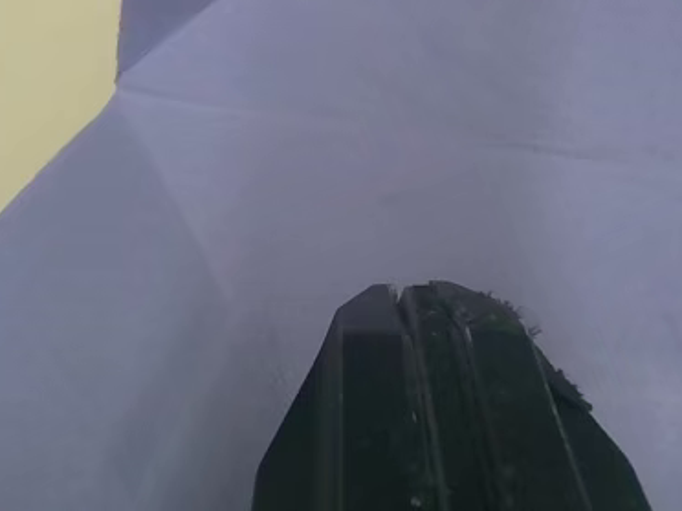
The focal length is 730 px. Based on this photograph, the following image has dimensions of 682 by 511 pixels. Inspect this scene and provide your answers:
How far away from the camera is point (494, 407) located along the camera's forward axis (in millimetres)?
62

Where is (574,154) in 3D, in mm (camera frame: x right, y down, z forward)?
(35, -15, 106)

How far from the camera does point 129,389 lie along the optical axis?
89 mm

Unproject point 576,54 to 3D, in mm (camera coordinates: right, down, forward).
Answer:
(36, -31, 110)

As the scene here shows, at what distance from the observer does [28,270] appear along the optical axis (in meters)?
0.099

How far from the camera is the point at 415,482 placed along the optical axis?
0.185 ft

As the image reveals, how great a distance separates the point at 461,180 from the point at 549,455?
0.055 metres

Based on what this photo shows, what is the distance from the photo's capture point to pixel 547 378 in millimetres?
69

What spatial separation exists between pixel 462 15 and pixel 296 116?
32mm

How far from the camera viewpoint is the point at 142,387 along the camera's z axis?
89 millimetres

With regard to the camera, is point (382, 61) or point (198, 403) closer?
point (198, 403)

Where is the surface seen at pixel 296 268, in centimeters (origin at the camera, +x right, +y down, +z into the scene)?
(-0.6, 0.2, 10.1)

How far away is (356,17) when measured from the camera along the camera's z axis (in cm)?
11.5

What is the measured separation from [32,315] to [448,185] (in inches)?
2.38

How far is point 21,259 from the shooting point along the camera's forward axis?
0.327 ft

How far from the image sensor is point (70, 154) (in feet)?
0.368

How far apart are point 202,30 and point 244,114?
0.057 feet

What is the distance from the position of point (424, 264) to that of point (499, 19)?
43 millimetres

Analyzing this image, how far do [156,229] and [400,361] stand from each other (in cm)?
5.0

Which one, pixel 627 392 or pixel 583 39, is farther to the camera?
pixel 583 39
